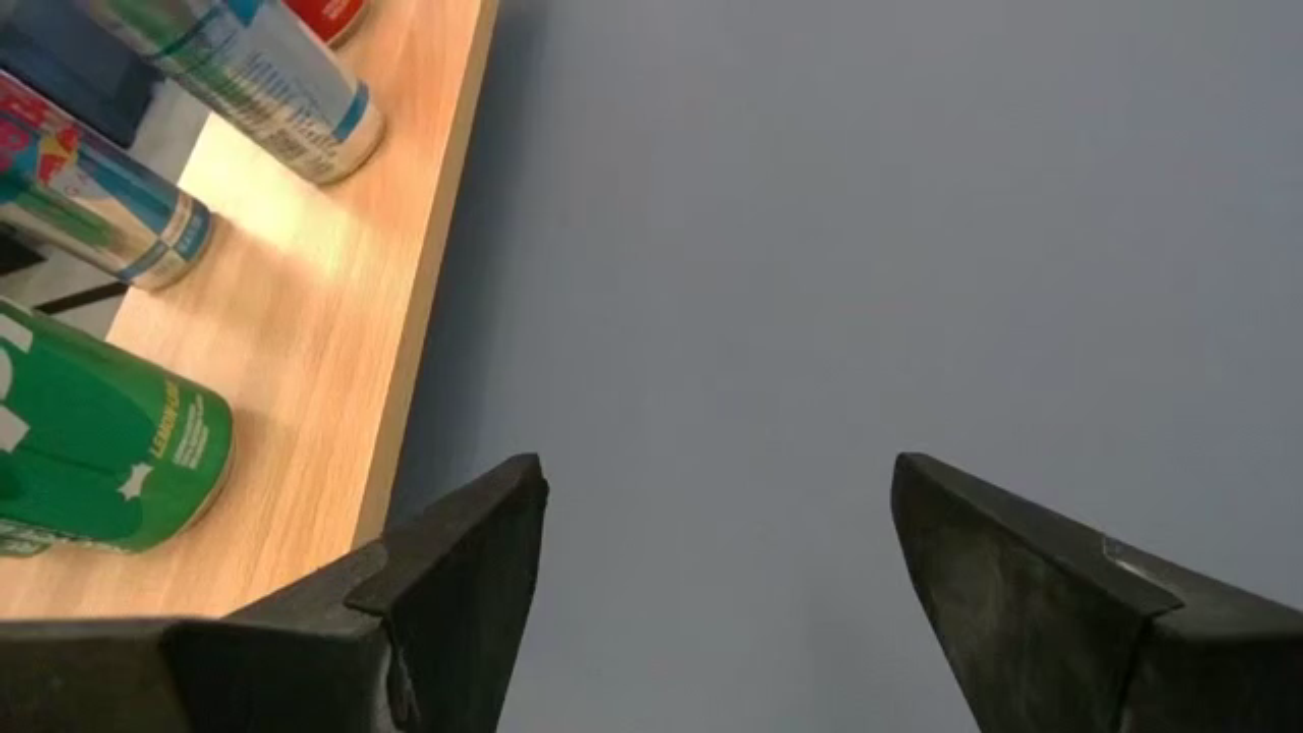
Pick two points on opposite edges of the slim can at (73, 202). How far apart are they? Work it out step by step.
Physical span ≈ 5.0 cm
Edge pixels: (48, 241), (113, 144)
Apparent span = √((113 - 48)² + (241 - 144)²) = 117 px
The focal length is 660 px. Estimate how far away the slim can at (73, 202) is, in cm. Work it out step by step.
Distance from the camera = focal length · physical span / apparent span = 660 · 5.0 / 117 = 28.2 cm
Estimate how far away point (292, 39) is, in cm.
27.5
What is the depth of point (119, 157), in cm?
29.0
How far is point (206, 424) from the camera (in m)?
0.238
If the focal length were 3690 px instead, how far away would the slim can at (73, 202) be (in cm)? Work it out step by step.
Distance from the camera = focal length · physical span / apparent span = 3690 · 5.0 / 117 = 157.7 cm
